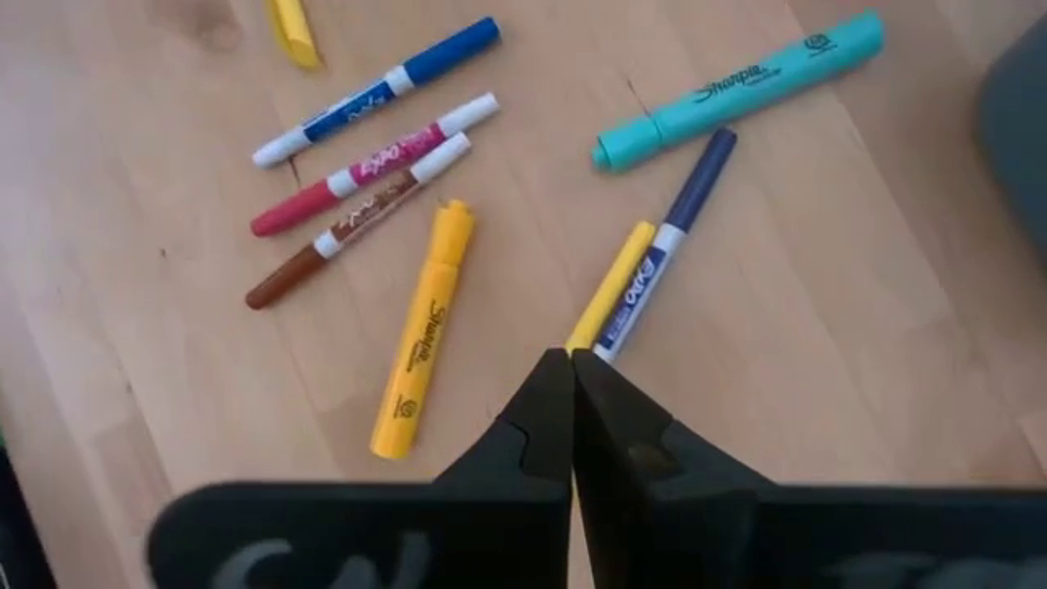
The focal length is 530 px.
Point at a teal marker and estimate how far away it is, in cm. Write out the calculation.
Position in the image: (835, 49)
Edges: (592, 158), (882, 29)
Span in the image = √((882 - 592)² + (158 - 29)²) = 317 px
Actual span ≈ 12.2 cm
Depth = focal length · actual span / span in the image = 530 · 12.2 / 317 = 20.4 cm
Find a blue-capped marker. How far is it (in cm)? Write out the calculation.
Position in the image: (434, 62)
Edges: (254, 161), (496, 27)
Span in the image = √((496 - 254)² + (161 - 27)²) = 277 px
Actual span ≈ 13.5 cm
Depth = focal length · actual span / span in the image = 530 · 13.5 / 277 = 25.8 cm
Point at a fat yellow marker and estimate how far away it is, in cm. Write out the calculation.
Position in the image: (452, 226)
Edges: (387, 456), (461, 202)
Span in the image = √((461 - 387)² + (456 - 202)²) = 265 px
Actual span ≈ 12.0 cm
Depth = focal length · actual span / span in the image = 530 · 12.0 / 265 = 24.0 cm
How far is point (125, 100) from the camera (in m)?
0.286
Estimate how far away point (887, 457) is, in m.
0.219
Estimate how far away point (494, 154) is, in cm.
24.9
